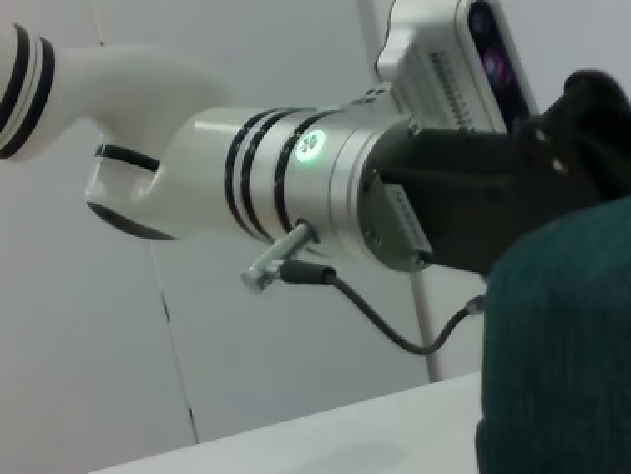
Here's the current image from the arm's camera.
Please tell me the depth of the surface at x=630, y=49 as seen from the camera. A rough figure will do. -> About 84 cm.
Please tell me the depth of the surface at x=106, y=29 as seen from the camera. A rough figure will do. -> About 134 cm.
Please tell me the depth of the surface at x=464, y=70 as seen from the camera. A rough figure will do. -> About 39 cm.
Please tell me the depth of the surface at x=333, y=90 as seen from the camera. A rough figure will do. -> About 138 cm.
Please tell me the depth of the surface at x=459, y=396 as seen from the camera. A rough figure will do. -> About 72 cm.
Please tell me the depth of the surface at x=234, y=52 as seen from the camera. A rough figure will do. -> About 136 cm.
